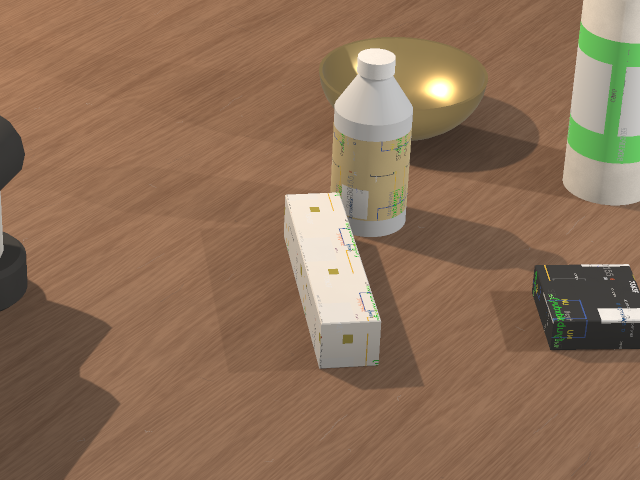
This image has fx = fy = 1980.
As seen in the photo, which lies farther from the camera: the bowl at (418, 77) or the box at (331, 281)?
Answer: the bowl
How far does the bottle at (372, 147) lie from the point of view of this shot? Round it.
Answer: 1.6 m
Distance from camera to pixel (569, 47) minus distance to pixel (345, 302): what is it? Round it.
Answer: 0.5 m
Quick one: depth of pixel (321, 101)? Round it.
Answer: 1.8 m
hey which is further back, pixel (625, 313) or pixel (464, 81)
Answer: pixel (464, 81)
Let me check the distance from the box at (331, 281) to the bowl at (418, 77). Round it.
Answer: 0.4 m
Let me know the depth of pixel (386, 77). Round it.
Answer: 1.6 m
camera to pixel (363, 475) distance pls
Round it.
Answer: 1.3 m
